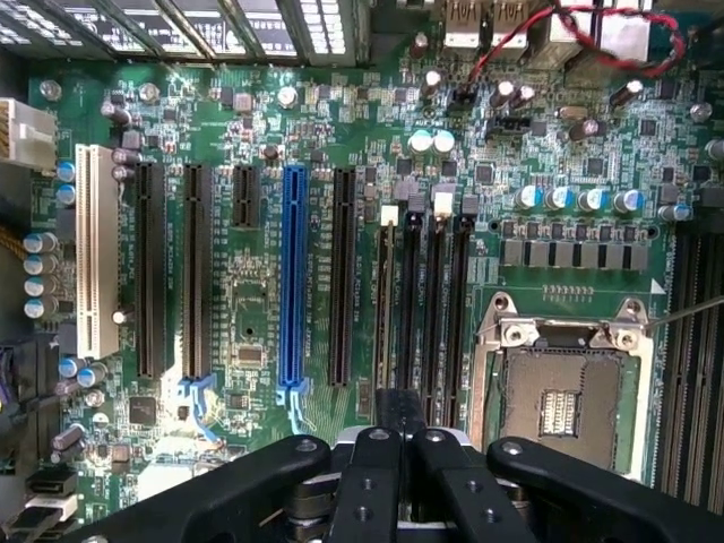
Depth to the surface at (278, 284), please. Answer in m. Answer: Its depth is about 0.190 metres.
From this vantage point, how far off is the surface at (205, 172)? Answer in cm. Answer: Looks like 17.8 centimetres.
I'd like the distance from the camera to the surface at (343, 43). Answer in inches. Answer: Maybe 6.3 inches.
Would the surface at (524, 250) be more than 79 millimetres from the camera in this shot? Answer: yes
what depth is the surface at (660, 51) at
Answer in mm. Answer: Depth: 177 millimetres.
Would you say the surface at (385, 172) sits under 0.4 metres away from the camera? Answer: yes
